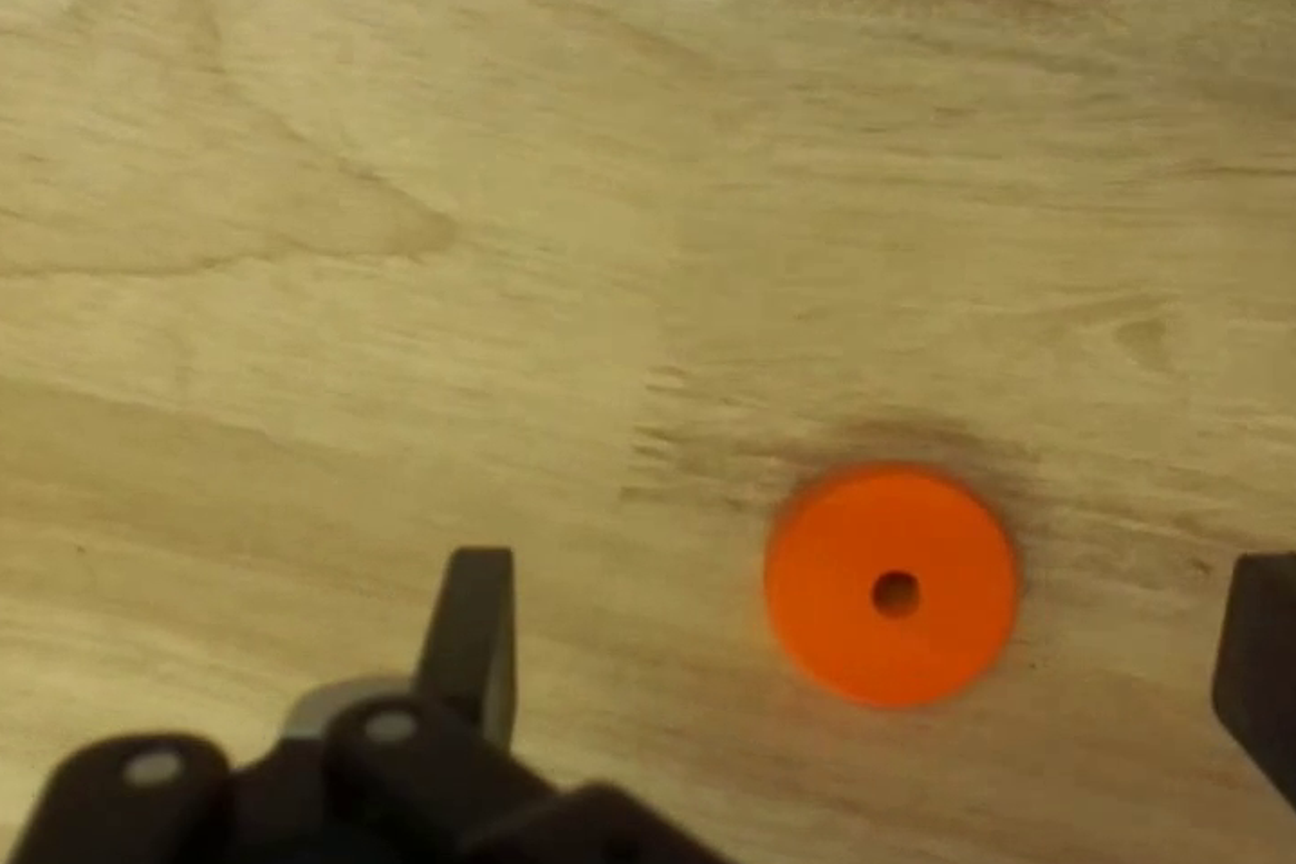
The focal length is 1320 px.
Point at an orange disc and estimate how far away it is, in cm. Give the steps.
Location: (888, 556)
Edges: (764, 586), (1017, 586)
Size in pixels = 1017 − 764 = 253 px
True size ≈ 3.7 cm
Distance from the camera = focal length × true size ÷ size in pixels = 1320 × 3.7 ÷ 253 = 19.3 cm
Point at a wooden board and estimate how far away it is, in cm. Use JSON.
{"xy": [183, 199], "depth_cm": 20.4}
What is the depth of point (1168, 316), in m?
0.193
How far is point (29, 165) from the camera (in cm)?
20.5
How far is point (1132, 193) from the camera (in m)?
0.191
